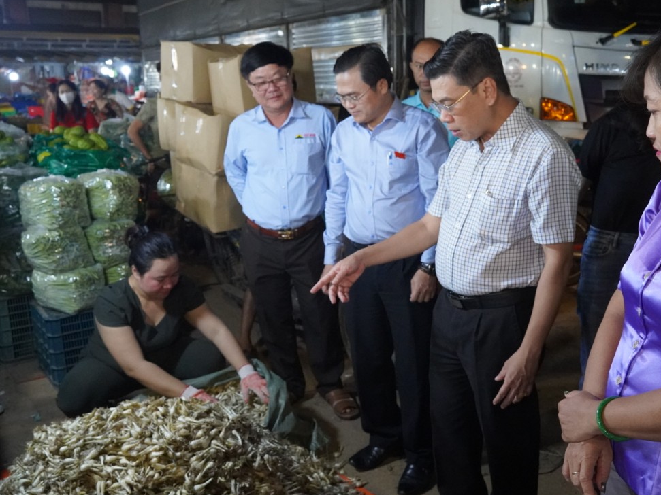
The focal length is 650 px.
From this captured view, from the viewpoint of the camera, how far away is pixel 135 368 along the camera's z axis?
317 cm

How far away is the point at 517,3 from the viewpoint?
14.4ft

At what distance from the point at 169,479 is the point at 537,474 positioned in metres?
1.26

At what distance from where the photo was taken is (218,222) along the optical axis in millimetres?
4536

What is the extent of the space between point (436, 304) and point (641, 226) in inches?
41.4

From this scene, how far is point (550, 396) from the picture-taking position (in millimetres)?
3705

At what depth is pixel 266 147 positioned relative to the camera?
141 inches

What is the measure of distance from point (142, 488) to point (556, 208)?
1.53 meters

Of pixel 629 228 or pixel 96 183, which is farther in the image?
pixel 96 183

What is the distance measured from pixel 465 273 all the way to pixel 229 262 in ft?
11.8

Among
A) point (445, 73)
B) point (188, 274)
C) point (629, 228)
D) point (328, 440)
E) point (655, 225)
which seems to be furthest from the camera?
point (188, 274)

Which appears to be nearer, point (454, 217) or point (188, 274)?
point (454, 217)

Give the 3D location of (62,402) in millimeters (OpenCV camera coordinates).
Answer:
(-1324, 770, 3295)

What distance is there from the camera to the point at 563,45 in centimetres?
424

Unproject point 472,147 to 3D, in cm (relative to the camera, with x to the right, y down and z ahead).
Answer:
(49, -35, 219)

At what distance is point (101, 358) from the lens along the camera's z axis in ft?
10.9

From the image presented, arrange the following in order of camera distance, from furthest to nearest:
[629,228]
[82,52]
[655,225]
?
[82,52] > [629,228] > [655,225]

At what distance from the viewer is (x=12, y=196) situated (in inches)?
176

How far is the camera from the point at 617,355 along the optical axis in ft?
4.43

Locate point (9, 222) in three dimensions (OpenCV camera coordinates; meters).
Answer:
(-2.14, -0.17, 4.46)

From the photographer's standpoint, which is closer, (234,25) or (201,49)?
(201,49)

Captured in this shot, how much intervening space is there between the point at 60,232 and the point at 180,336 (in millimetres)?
1137

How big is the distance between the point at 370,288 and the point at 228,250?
8.96ft
